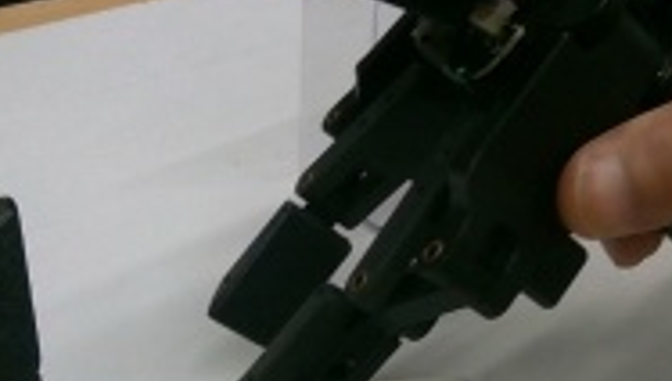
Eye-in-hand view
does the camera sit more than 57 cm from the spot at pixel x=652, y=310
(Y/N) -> N
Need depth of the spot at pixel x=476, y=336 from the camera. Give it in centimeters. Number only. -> 27.1
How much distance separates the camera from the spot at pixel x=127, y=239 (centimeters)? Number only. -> 31.3
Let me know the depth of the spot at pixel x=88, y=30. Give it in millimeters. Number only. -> 490
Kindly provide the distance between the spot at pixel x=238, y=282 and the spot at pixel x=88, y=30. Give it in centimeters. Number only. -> 32.3
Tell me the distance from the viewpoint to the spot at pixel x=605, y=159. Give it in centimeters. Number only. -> 15.2
